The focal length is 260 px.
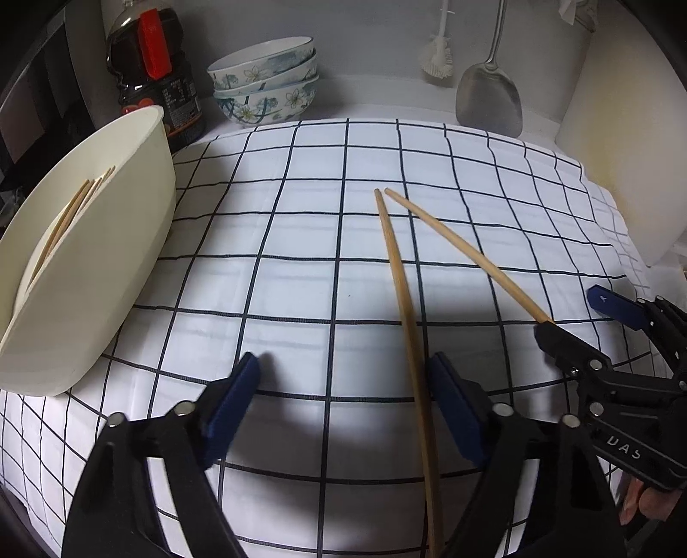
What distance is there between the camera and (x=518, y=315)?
13.3 centimetres

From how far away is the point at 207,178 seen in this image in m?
0.197

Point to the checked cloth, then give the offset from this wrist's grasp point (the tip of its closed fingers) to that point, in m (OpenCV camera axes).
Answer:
(300,257), offset (-0.025, -0.052, 0.023)

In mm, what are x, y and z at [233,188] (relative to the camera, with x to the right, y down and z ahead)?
(-89, -80, 190)

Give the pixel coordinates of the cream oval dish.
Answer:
(99, 266)

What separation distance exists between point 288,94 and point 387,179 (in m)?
0.134

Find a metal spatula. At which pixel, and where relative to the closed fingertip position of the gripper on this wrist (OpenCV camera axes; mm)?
(490, 99), offset (163, -244, 73)

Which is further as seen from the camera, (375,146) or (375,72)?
(375,72)

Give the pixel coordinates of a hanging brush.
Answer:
(437, 56)

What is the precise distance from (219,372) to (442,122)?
0.357m

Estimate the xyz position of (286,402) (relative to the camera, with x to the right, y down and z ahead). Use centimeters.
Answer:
(-2.6, 5.3, 11.1)

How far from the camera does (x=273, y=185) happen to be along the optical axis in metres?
0.190

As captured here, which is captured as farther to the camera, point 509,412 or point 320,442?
point 320,442

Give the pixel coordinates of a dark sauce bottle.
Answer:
(155,77)

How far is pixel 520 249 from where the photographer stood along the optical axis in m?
0.159

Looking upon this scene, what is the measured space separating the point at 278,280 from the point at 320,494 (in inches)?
4.44

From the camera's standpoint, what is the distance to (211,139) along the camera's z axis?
0.222m

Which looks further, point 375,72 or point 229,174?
point 375,72

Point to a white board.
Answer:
(631, 150)

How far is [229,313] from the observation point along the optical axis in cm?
13.4

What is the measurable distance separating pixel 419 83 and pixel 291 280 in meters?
0.326

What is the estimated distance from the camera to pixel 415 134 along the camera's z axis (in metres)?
0.207

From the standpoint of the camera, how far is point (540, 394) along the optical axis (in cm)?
10.8
